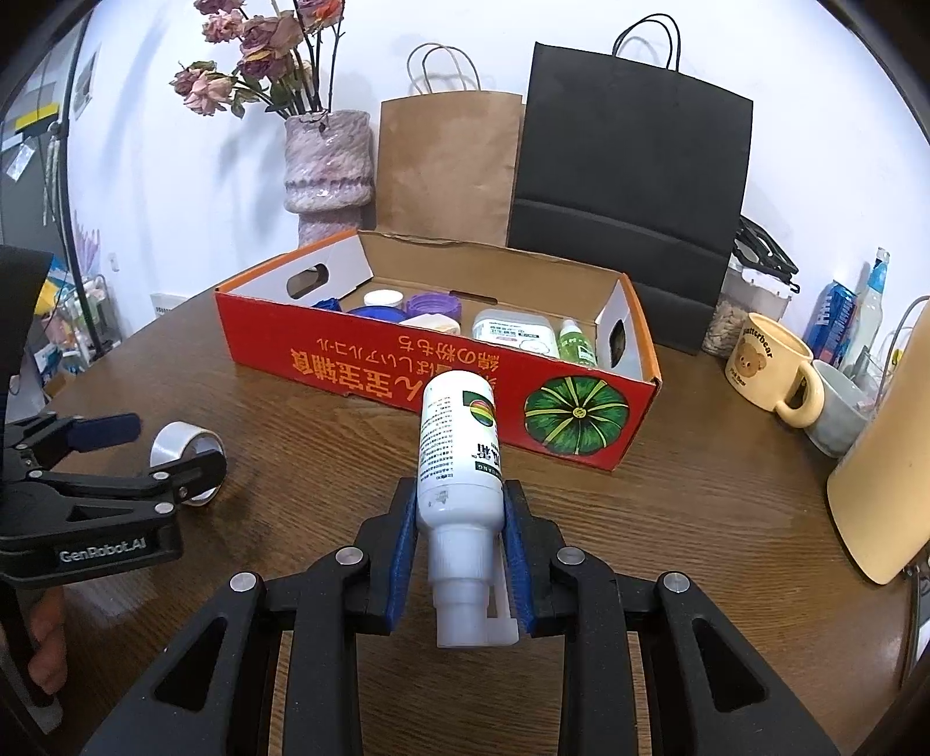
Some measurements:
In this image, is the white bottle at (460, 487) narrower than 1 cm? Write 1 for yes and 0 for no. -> 0
